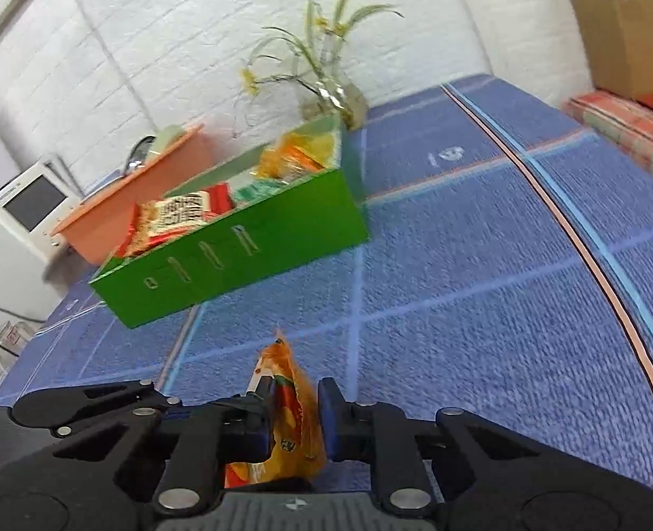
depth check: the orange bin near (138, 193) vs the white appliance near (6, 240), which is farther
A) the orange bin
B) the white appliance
B
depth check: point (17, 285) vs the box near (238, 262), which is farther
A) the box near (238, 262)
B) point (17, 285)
B
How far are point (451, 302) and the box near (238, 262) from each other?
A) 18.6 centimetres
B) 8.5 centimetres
A
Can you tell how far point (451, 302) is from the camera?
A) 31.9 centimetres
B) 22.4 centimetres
B
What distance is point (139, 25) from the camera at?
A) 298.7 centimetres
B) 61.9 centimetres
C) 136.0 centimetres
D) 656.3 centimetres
B
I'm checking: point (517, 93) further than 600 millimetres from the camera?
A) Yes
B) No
B
